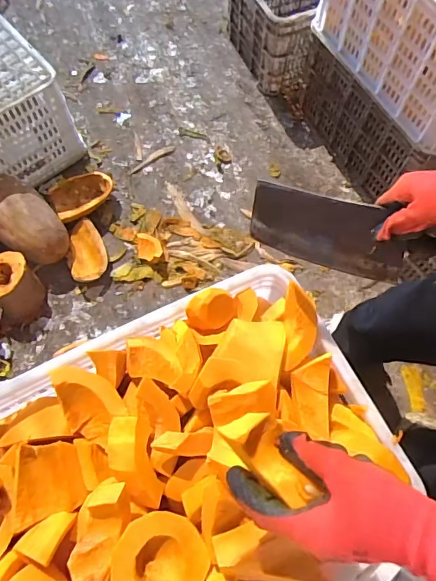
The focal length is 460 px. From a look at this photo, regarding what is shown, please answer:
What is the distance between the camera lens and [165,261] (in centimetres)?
118.5

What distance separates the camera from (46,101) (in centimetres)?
108.6

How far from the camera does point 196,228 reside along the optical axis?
1.232 meters

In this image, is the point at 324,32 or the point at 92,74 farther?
the point at 92,74

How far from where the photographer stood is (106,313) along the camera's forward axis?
44.40 inches

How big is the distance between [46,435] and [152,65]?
124.5 centimetres

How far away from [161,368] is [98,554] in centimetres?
19.9

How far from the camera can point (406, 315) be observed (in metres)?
0.631

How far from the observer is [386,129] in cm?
112.0

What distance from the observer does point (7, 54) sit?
1.063 m

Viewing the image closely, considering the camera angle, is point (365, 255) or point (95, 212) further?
point (95, 212)

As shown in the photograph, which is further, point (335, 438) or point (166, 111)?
point (166, 111)

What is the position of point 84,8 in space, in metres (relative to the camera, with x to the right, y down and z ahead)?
(-0.439, -0.925, 1.480)

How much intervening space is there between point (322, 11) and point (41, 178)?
836 millimetres

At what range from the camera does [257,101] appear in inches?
55.15

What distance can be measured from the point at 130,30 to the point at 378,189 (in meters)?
0.948

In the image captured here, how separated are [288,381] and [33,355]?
0.741 metres

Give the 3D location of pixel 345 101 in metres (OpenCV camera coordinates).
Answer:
(0.337, -0.502, 1.199)

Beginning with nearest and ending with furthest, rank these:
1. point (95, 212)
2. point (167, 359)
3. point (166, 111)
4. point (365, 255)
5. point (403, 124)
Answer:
point (365, 255) → point (167, 359) → point (403, 124) → point (95, 212) → point (166, 111)

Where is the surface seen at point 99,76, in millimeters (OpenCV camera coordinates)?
(-365, -658, 1397)

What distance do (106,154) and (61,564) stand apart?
1061 mm

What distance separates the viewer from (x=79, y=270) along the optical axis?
1.135 metres

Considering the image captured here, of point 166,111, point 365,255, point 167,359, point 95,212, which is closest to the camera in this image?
point 365,255
